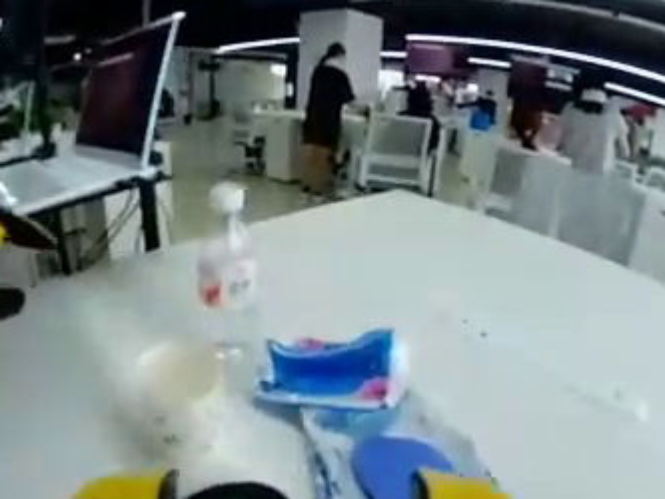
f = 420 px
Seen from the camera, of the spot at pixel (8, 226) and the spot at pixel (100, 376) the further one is the spot at pixel (100, 376).
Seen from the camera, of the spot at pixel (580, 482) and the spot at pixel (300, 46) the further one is the spot at pixel (300, 46).
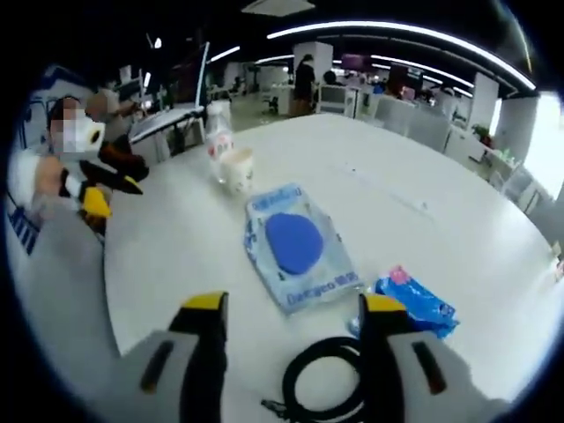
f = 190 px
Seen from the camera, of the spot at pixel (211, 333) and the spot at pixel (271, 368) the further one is the spot at pixel (271, 368).
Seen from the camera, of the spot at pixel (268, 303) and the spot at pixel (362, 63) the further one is the spot at pixel (362, 63).
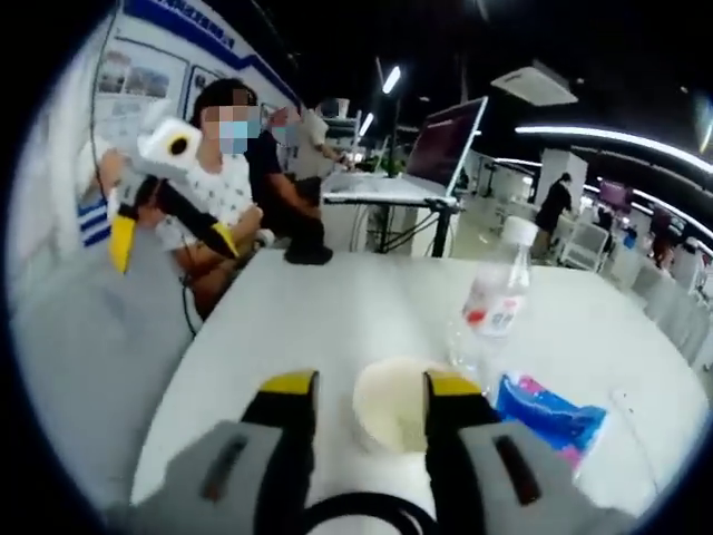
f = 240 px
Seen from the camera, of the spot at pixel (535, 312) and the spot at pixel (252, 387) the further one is the spot at pixel (535, 312).
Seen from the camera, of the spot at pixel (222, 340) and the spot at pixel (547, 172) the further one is the spot at pixel (547, 172).
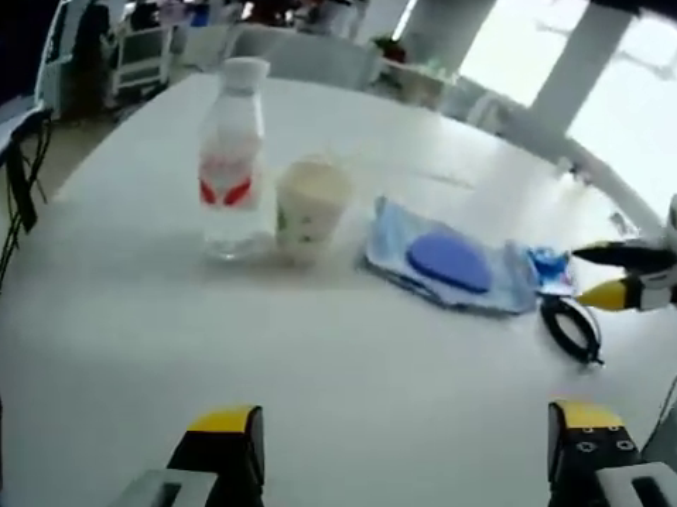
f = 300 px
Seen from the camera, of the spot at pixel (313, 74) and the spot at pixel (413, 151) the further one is the spot at pixel (313, 74).
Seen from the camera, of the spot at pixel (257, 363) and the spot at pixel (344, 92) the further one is the spot at pixel (344, 92).
